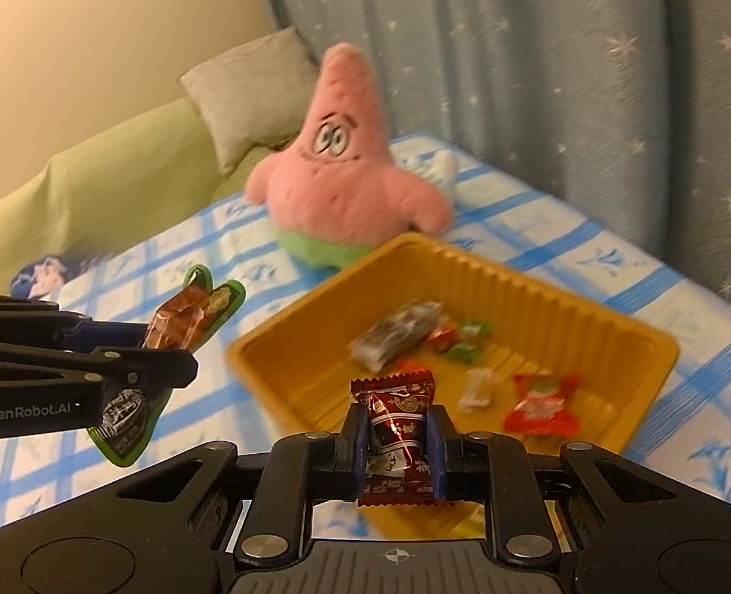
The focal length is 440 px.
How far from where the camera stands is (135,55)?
131.2 cm

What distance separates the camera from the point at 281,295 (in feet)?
1.681

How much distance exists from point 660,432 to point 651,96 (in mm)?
315

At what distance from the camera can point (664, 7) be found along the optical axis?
0.296 meters

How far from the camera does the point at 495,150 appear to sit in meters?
0.724

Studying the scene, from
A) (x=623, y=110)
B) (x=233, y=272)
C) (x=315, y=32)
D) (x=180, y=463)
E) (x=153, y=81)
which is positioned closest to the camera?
(x=180, y=463)

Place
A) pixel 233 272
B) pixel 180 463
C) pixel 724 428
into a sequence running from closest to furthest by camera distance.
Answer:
pixel 180 463 → pixel 724 428 → pixel 233 272

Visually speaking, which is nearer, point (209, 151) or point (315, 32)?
point (315, 32)

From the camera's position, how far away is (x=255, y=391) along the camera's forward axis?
0.308 m

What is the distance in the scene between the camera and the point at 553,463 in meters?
0.084

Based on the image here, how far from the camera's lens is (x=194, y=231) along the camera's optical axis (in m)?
0.726

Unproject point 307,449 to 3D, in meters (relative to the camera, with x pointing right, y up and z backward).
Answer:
(-0.013, -0.032, -0.091)

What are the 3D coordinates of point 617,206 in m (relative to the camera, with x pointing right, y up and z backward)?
(0.279, 0.103, -0.442)

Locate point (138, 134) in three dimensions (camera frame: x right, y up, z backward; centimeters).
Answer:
(-79.0, 56.0, -135.1)

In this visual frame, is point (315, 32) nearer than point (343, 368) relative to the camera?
No

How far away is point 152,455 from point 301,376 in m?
0.165

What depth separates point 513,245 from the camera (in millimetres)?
495

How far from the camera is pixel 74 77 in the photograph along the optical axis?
4.106 ft

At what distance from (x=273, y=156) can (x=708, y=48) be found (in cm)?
49.4

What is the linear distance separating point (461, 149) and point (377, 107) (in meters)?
0.384

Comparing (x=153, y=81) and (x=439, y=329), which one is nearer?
(x=439, y=329)

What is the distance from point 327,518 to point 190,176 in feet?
4.563

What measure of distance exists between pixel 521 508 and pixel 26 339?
22.8cm
